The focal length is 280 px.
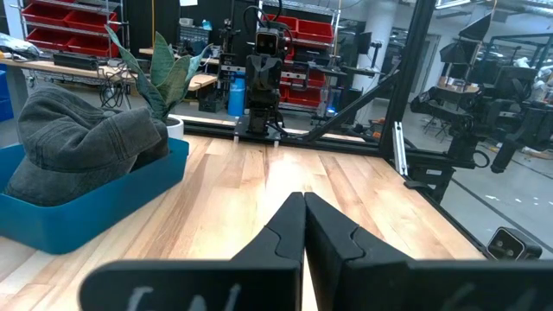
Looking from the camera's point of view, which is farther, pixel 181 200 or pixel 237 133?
pixel 237 133

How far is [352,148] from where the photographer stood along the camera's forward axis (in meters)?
0.788

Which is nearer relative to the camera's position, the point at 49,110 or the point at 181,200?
the point at 49,110

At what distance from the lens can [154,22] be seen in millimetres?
4470

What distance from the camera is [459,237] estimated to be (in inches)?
18.19

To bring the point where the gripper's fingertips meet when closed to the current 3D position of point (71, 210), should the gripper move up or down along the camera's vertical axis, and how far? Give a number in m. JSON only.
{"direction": "down", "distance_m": 0.037}

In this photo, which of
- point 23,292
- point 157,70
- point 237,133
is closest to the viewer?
point 23,292

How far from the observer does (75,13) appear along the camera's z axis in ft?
14.063

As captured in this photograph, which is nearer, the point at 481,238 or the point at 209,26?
the point at 481,238

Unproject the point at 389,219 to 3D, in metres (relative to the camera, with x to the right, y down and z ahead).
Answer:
(0.191, 0.107, 0.483)

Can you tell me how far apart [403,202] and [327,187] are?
0.152 m

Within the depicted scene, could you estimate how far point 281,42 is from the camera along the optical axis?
0.587 meters

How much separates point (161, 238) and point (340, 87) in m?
4.155

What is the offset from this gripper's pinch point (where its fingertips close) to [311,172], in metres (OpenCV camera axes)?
(0.063, 0.013, 0.516)

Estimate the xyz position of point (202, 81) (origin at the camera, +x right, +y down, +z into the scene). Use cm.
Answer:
(-58.4, -58.6, 214.0)

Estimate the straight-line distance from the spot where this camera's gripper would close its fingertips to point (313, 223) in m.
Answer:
0.026

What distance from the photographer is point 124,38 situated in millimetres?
4516

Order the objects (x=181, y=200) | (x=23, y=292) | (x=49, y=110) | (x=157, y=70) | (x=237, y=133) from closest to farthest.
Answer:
(x=23, y=292) → (x=49, y=110) → (x=181, y=200) → (x=157, y=70) → (x=237, y=133)

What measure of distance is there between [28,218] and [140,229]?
0.116 metres

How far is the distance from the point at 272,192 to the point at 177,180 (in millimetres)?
170

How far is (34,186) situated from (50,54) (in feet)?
7.819

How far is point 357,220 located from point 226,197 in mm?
221

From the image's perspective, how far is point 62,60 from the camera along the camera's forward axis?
190.4 cm

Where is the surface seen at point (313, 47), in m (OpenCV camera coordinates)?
(0.540, -1.744, 4.381)

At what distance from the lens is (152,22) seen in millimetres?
4473

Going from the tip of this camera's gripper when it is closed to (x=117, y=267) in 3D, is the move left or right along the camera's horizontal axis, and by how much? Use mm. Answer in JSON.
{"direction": "left", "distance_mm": 30}

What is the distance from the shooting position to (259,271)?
3.5 centimetres
